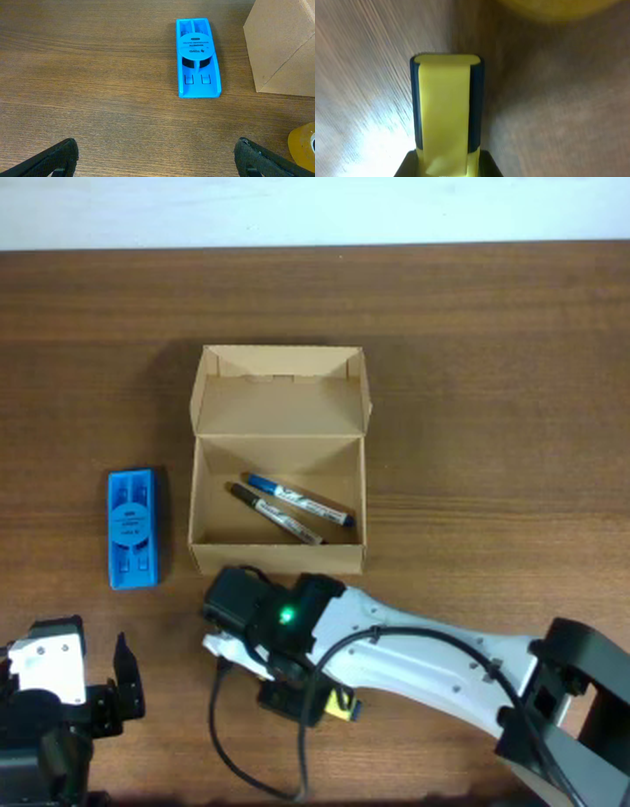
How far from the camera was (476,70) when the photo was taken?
0.067m

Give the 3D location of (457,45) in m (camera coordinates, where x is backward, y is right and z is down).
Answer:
(-0.090, -0.006, -0.018)

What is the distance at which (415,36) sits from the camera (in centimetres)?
8.8

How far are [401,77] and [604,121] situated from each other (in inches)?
3.62

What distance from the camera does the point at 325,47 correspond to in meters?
0.090

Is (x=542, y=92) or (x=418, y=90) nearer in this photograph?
(x=418, y=90)

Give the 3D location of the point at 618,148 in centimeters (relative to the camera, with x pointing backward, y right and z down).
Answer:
(-11.1, 6.7, 2.8)

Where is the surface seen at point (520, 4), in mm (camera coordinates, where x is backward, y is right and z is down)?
(-84, 18, -31)

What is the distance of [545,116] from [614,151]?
0.039 m

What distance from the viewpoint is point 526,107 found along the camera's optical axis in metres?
0.102

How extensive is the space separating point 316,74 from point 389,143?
48mm

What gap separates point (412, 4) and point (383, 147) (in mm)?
74

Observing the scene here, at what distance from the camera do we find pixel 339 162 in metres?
0.118

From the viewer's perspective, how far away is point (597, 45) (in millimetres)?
90

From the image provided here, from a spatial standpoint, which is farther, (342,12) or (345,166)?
(345,166)

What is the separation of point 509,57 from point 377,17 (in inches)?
2.19

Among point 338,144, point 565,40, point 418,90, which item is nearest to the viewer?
point 418,90

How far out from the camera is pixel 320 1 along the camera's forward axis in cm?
8.2

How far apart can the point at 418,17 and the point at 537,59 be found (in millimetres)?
51

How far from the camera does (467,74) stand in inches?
2.60

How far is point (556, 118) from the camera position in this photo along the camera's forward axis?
0.343ft

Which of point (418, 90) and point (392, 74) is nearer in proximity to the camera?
point (418, 90)

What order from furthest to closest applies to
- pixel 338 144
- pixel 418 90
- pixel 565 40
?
pixel 338 144 → pixel 565 40 → pixel 418 90
